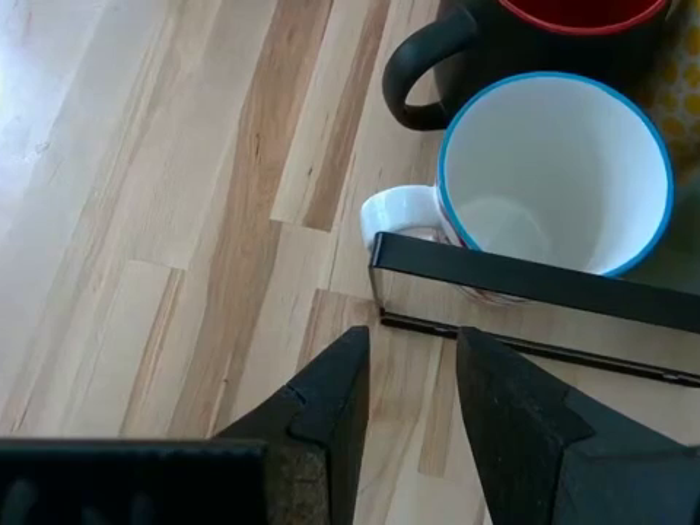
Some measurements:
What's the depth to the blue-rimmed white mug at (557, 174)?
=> 21.5 cm
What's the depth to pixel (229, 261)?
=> 32.6 cm
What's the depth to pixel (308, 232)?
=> 32.7 cm
